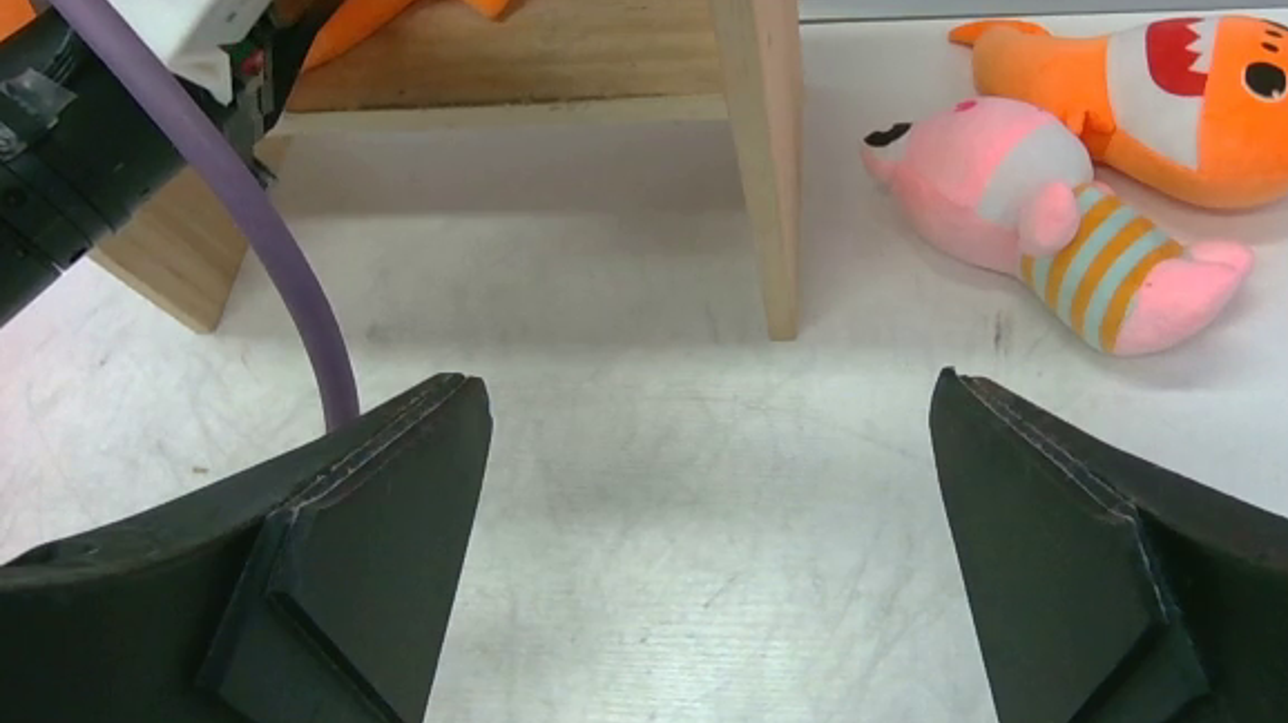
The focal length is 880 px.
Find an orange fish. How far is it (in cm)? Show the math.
Pixel: (1222, 110)
Edges: (1184, 19), (1187, 202)
Size in the image = √((1187 - 1184)² + (202 - 19)²) = 183 px
Physical size ≈ 10.0 cm
Depth = focal length · physical size / size in the image = 880 · 10.0 / 183 = 48.1 cm
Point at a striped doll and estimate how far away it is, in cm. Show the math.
Pixel: (989, 177)
Edges: (911, 125), (1205, 325)
Size in the image = √((1205 - 911)² + (325 - 125)²) = 356 px
Physical size ≈ 18.0 cm
Depth = focal length · physical size / size in the image = 880 · 18.0 / 356 = 44.5 cm
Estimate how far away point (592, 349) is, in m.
0.533
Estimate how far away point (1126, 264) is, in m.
0.431
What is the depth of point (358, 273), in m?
0.587
